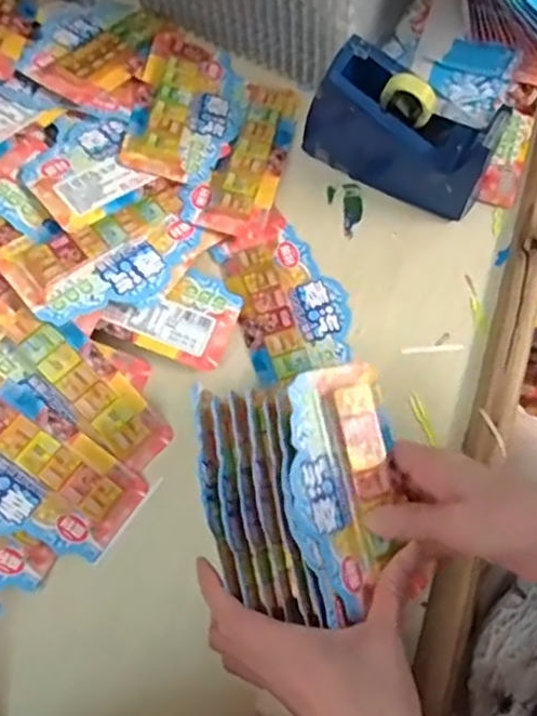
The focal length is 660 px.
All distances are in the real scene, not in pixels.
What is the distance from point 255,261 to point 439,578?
0.253 m

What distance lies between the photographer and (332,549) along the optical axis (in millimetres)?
388

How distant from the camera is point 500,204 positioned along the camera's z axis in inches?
19.83

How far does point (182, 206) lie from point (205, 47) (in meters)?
0.158

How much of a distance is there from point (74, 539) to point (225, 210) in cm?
25.2

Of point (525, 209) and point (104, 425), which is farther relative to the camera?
point (525, 209)

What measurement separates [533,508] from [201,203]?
30.8cm

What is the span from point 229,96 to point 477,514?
0.373 metres

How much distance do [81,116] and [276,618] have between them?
370 mm

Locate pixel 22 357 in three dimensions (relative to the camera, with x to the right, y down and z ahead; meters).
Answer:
(-0.161, 0.000, 0.439)

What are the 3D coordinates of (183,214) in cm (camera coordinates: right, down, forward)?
(-6.3, -10.6, 49.1)

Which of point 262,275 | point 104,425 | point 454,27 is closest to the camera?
point 104,425

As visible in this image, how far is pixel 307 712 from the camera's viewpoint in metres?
0.352

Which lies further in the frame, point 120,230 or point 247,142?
point 247,142

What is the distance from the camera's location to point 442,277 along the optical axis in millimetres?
493

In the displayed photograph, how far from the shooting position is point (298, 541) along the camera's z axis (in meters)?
0.378

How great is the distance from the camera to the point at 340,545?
0.393m

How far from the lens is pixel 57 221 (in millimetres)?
447

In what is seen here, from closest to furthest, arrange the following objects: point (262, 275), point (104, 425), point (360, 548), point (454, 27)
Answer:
point (360, 548), point (104, 425), point (262, 275), point (454, 27)

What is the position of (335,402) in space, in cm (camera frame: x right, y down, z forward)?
(4.1, 2.7, 40.6)

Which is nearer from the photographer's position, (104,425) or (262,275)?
(104,425)

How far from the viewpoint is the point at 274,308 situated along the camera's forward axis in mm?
480

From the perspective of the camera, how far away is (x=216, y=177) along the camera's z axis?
50.8cm
